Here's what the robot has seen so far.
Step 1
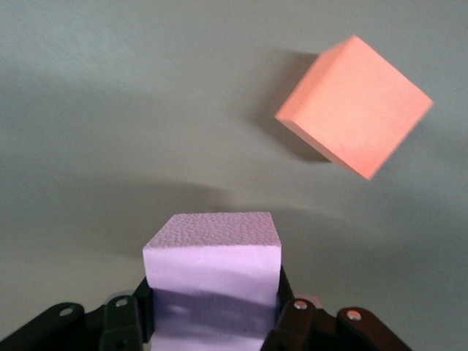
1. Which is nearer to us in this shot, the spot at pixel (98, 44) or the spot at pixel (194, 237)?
the spot at pixel (194, 237)
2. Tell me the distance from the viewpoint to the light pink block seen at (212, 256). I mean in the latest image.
~12 cm
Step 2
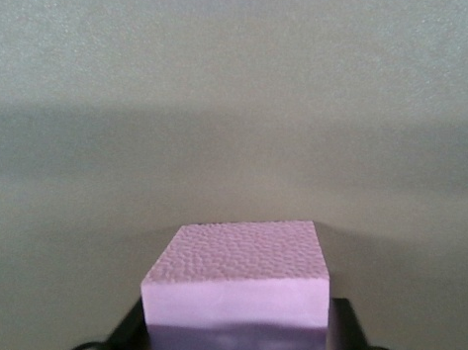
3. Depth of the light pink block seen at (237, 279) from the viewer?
~12 cm
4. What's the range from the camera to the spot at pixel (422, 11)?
~15 cm
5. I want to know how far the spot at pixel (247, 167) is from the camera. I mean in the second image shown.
~17 cm
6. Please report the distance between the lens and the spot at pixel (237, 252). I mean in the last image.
~14 cm
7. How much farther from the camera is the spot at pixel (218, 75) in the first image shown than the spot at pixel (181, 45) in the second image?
5 cm
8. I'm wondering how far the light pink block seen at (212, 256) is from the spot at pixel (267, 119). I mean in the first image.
~13 cm
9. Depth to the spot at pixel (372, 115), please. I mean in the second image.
~16 cm
